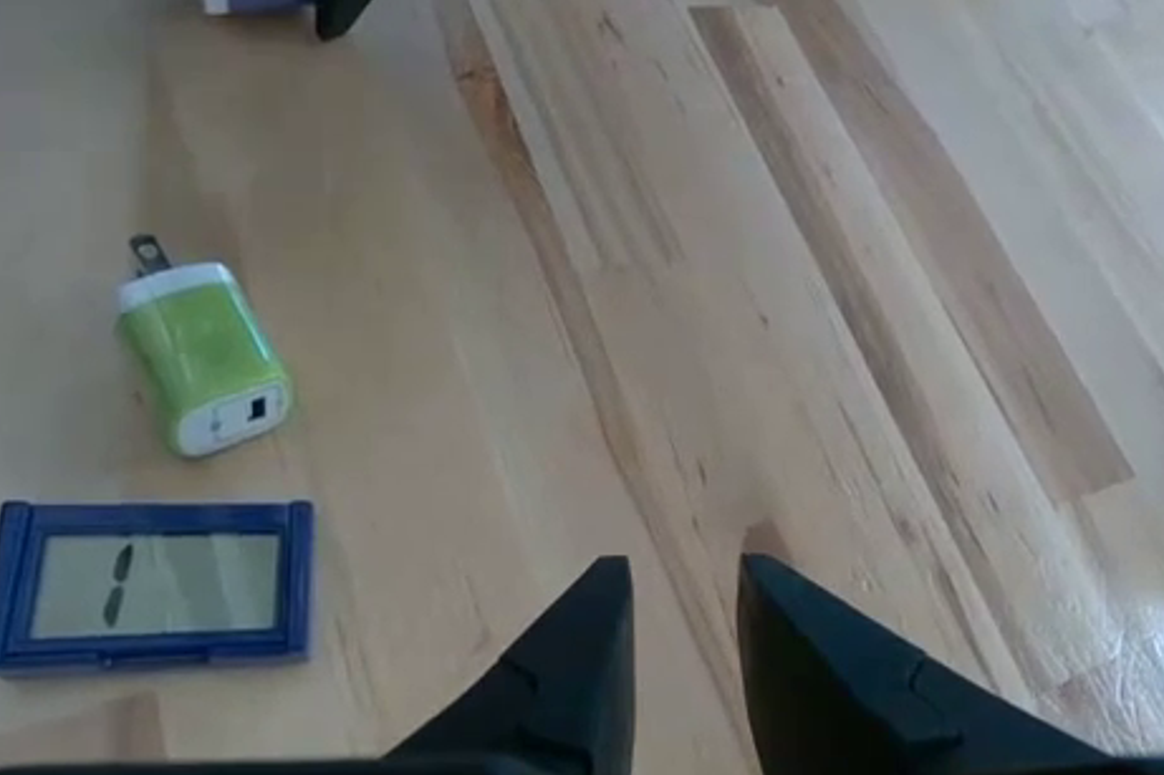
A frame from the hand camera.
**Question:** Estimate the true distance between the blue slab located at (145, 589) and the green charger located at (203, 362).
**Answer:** Around 5 centimeters.

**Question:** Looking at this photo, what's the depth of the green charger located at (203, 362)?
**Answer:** Around 18 centimeters.

